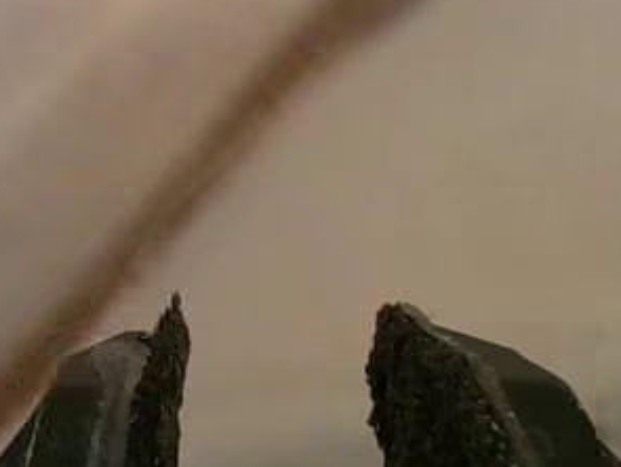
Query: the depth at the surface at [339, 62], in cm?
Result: around 22.2 cm
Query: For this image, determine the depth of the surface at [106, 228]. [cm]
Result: around 19.3 cm
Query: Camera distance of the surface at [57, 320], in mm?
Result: around 180 mm
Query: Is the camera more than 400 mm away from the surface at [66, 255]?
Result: nope
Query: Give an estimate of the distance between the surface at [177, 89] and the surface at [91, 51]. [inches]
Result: around 1.1 in
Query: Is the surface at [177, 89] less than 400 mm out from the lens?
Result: yep
